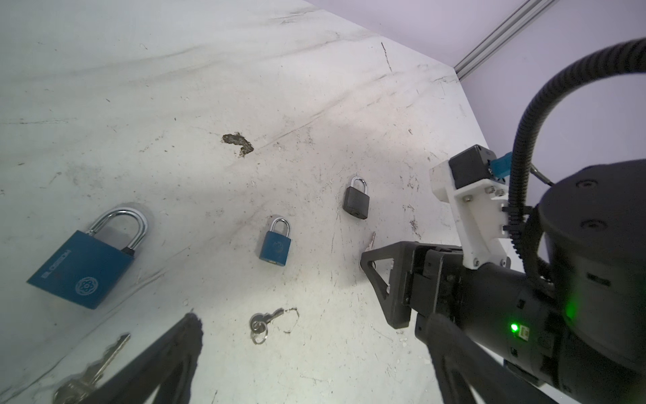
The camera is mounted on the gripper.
Question: After mirroring the image left-to-right, would the small blue padlock at 277,243 sit to the left or right of the large blue padlock at 79,275?
Answer: left

Question: From the camera's viewpoint, would 'go right of the small blue padlock at 277,243' be a good hint for finding the silver shackle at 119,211?
Answer: no

Question: If you nudge a selection box from the silver shackle to the black padlock at 357,199 on this image using arrow keys, do you press right or left?
Answer: right

Question: Would tapping the large blue padlock at 79,275 from the left move it closer to the middle of the image?
Answer: yes

